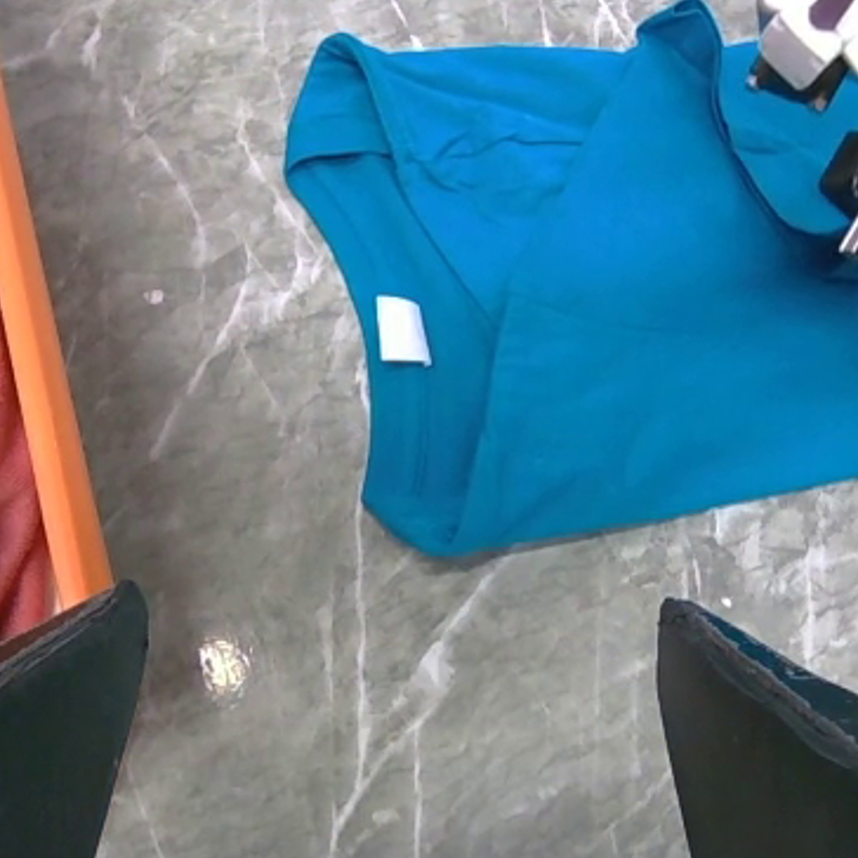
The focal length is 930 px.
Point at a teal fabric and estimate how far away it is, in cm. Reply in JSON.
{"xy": [604, 227], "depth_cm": 39.3}
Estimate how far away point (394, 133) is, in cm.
38.2
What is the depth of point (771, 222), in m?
0.408
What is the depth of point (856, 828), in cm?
7.8
